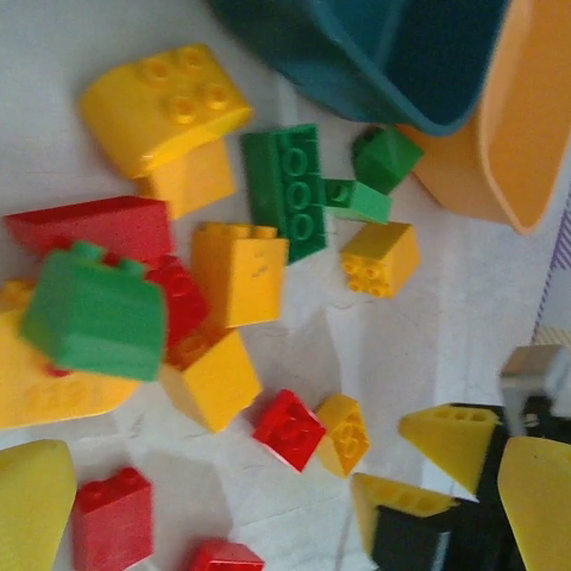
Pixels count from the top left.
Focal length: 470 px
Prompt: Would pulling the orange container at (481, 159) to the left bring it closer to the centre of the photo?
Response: yes

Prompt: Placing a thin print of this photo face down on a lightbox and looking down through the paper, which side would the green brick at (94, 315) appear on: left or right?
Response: right

